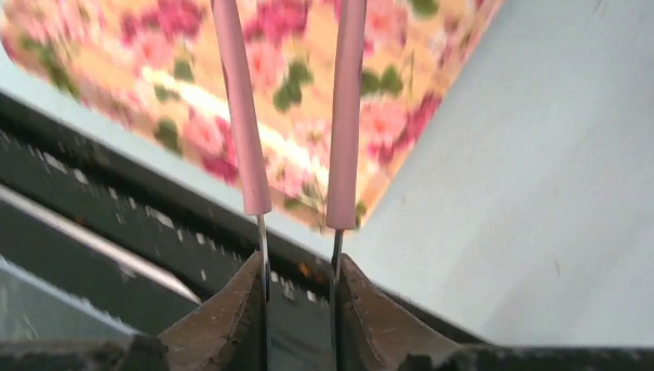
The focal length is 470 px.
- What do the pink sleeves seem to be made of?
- rubber or plastic
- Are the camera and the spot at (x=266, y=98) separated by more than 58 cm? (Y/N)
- N.
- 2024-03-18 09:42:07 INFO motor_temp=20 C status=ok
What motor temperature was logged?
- The logged motor temperature was 20 C.
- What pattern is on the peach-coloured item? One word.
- floral
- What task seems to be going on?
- unclear; perhaps reaching with a gripper
